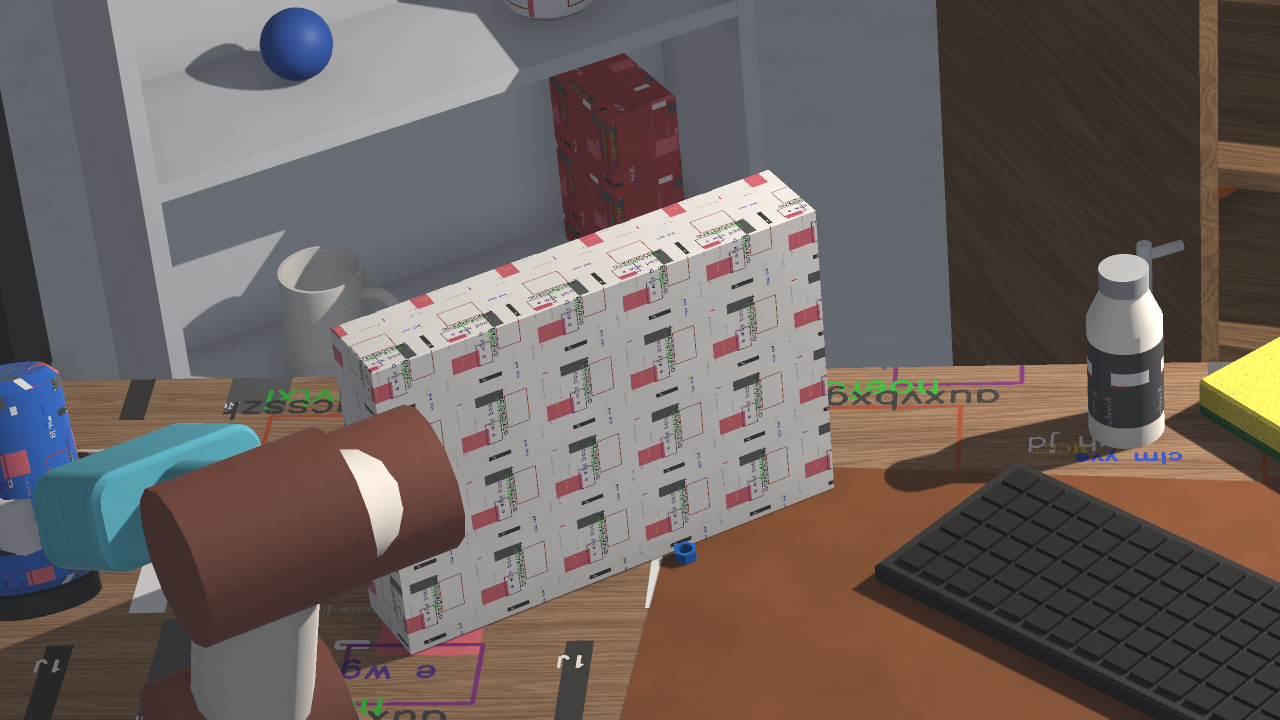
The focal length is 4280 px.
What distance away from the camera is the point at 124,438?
8.788ft

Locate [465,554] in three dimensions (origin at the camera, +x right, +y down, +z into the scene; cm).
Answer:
(-10.0, 11.2, 245.8)

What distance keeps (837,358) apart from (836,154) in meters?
0.347

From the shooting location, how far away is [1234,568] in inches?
96.56

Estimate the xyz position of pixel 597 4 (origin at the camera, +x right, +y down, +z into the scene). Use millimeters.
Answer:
(-34, -280, 3376)

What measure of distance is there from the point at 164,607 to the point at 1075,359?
1.014m

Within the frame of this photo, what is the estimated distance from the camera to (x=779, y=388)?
251.5 centimetres

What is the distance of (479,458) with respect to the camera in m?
2.429

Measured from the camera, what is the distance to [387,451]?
2.193 metres

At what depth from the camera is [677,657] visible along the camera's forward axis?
2.454 meters

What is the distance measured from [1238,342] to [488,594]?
118.6cm

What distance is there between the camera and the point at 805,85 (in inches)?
167.65

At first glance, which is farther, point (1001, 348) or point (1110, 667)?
point (1001, 348)

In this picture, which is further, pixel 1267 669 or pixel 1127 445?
pixel 1127 445

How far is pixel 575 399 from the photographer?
96.15 inches

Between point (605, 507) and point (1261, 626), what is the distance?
385 millimetres

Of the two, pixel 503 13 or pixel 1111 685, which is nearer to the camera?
pixel 1111 685
